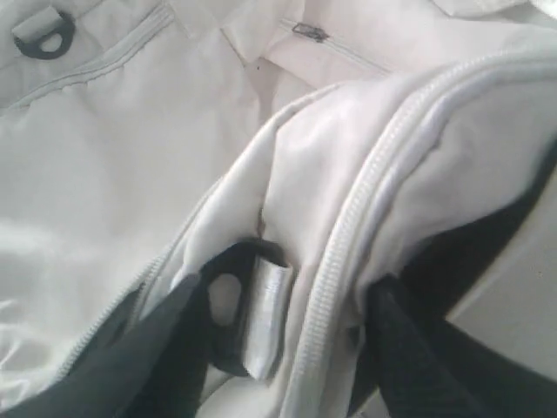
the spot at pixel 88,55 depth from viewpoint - 36.2 centimeters
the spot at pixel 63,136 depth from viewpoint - 33.9 centimeters
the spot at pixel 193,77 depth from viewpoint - 36.4 centimeters
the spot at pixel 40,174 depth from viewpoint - 32.6 centimeters
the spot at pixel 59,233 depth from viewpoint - 30.6 centimeters
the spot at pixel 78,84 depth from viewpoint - 36.0 centimeters
